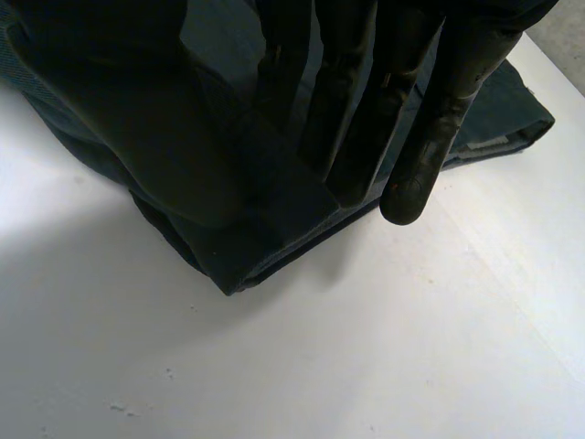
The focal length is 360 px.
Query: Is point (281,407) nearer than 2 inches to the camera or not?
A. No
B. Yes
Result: A
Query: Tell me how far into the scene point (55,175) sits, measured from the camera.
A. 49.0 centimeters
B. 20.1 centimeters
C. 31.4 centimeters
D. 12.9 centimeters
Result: D
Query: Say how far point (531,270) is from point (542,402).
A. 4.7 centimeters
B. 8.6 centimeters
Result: B
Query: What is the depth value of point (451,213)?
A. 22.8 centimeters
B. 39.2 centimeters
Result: A
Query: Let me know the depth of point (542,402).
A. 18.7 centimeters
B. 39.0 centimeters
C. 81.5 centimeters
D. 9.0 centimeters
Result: A
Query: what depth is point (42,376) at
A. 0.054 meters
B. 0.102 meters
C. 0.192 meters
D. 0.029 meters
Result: B
